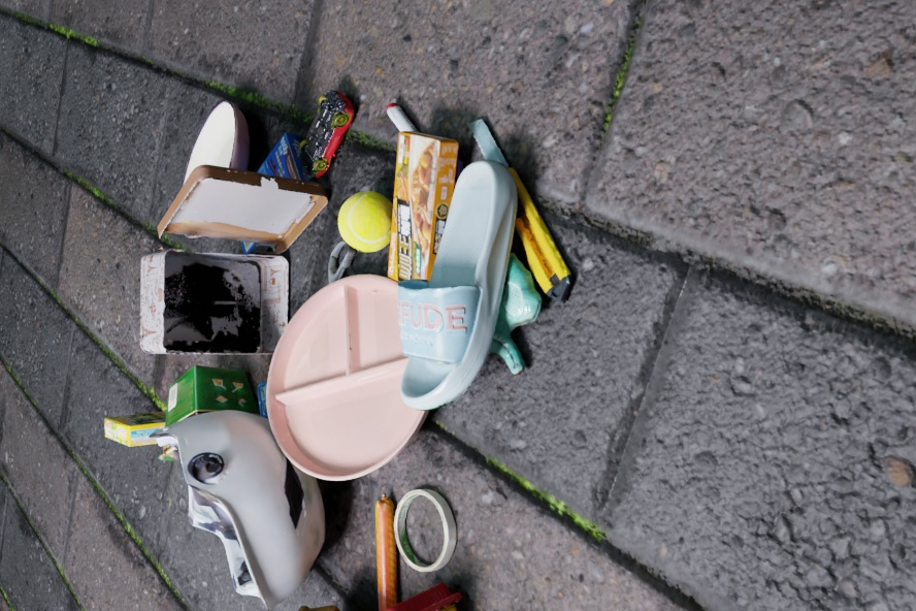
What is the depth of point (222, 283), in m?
1.100
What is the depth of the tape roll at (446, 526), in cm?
99.5
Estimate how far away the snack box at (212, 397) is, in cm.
127.7
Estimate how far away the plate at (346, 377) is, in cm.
103.3
